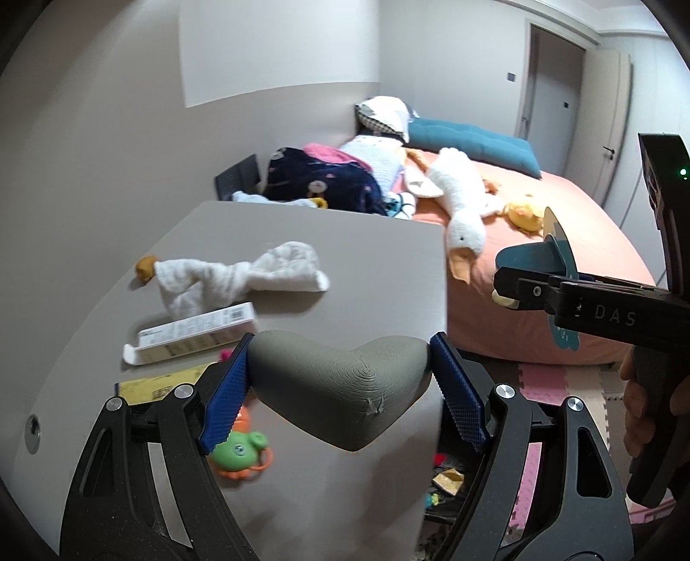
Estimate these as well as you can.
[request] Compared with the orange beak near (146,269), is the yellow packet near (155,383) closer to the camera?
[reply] yes
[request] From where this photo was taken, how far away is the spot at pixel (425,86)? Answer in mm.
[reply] roughly 2182 mm
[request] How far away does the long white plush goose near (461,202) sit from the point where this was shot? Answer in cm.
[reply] roughly 90.6 cm
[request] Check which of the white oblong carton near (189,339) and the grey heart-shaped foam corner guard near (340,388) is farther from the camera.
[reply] the white oblong carton
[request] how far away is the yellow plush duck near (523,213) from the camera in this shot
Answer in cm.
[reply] roughly 93.2 cm
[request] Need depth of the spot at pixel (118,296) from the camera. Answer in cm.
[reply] roughly 30.1 cm
